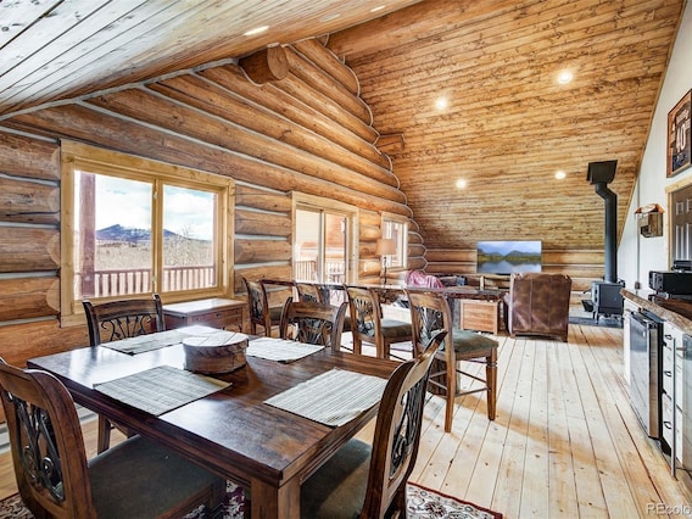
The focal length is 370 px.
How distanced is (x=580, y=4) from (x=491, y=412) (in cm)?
475

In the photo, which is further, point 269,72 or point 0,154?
point 269,72

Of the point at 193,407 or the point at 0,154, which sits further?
the point at 0,154

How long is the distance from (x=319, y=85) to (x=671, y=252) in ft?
16.6

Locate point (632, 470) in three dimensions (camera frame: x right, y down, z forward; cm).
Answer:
(168, 124, 222)

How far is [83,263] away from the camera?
2.85 meters

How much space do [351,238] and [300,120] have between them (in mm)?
2233

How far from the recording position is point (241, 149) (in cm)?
408

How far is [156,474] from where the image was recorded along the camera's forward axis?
1234 mm

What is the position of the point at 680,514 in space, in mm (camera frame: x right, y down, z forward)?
(1639, 1253, 1866)

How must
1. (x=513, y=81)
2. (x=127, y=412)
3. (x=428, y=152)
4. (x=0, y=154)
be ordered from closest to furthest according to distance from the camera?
(x=127, y=412)
(x=0, y=154)
(x=513, y=81)
(x=428, y=152)

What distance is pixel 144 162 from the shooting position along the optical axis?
3081 millimetres

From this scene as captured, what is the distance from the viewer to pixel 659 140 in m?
5.34

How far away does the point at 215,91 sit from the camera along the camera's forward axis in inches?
148

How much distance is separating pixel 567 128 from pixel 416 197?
3.16m

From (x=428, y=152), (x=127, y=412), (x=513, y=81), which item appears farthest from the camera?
(x=428, y=152)

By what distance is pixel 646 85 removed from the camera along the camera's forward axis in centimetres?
528

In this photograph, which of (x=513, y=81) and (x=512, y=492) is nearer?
(x=512, y=492)

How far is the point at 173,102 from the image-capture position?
11.0 feet

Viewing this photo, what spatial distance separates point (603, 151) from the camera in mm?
6385

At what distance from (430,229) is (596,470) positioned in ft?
24.5

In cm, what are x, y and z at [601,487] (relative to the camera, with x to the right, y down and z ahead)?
(139, 125, 207)

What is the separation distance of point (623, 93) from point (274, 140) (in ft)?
16.6
